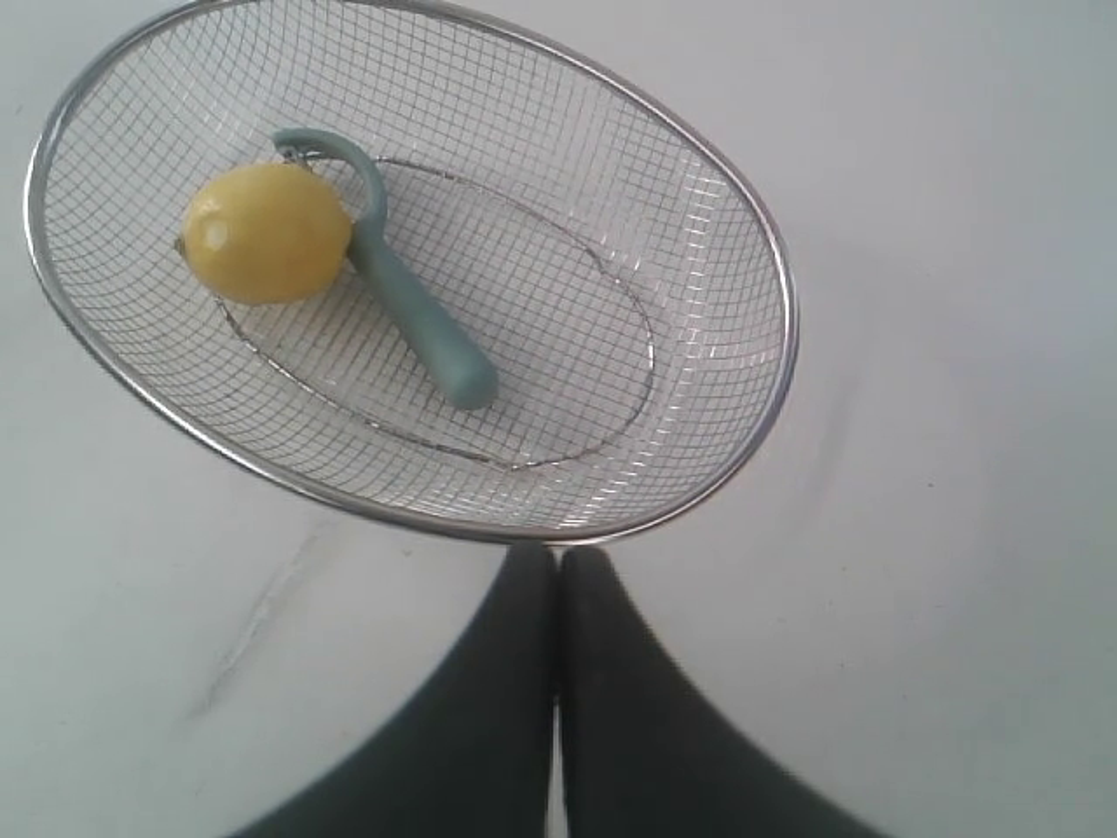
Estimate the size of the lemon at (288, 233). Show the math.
Actual size ≈ 6.4 cm
Opposite edges: (182, 233), (349, 233)
Apparent size = 349 − 182 = 167 px
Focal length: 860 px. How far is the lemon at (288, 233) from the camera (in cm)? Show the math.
Distance = focal length × actual size / apparent size = 860 × 6.4 / 167 = 33.0 cm
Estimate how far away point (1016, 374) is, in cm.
39.5
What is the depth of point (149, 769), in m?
0.323
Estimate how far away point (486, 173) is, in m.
0.413
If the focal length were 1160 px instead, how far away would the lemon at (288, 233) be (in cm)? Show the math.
Distance = focal length × actual size / apparent size = 1160 × 6.4 / 167 = 44.5 cm
